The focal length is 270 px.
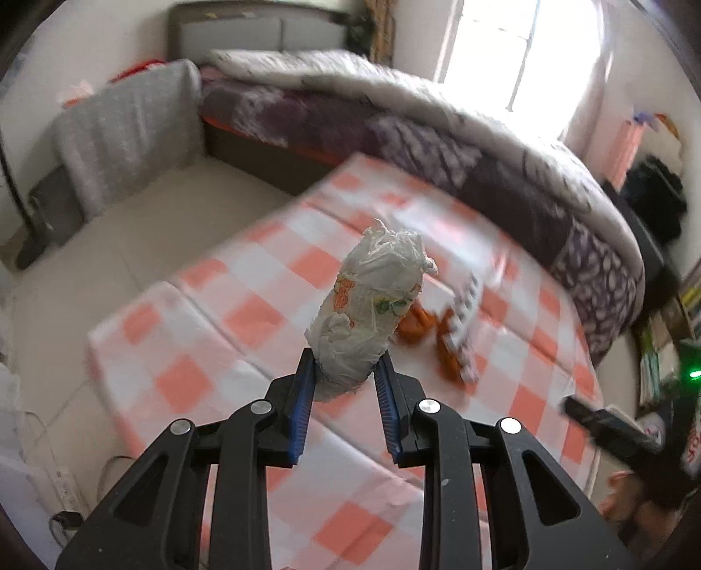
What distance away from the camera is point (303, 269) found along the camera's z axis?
34.4 centimetres

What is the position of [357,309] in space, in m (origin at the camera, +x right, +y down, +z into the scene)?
(0.005, 0.007, 0.106)

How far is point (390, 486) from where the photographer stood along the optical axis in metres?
0.200

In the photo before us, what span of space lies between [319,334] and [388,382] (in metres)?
0.038

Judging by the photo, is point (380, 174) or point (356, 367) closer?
point (356, 367)

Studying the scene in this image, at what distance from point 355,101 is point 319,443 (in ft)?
2.617

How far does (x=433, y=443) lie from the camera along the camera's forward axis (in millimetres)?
63

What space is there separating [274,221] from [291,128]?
0.449 m

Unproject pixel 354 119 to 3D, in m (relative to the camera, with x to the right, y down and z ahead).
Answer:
(0.023, -0.430, 0.581)

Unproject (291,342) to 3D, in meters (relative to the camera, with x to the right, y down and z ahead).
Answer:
(-0.057, 0.055, 0.281)

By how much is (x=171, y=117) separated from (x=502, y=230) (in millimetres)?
1240

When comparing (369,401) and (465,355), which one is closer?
(369,401)

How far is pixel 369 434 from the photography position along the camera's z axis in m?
0.231

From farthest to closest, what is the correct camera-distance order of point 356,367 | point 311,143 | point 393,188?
point 311,143 > point 393,188 > point 356,367

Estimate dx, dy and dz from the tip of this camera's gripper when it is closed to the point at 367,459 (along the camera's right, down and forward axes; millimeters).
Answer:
(21, 122, 85)

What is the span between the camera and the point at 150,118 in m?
0.697

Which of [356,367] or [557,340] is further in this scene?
[557,340]

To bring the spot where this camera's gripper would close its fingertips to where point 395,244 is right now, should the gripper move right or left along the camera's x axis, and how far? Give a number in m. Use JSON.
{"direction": "right", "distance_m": 0.018}

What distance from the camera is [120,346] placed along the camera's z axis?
0.776 ft

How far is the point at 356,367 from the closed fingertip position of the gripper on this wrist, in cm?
2.7

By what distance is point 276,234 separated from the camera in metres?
0.377

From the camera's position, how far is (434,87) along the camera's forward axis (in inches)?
45.11

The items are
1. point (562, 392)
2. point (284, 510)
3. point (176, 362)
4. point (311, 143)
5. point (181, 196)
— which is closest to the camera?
point (284, 510)

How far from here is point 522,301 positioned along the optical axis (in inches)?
14.16

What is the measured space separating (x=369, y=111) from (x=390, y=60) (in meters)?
2.169

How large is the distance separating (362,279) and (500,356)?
29.1 centimetres

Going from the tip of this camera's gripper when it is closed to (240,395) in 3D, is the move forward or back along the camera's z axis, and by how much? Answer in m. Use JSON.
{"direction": "forward", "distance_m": 0.106}
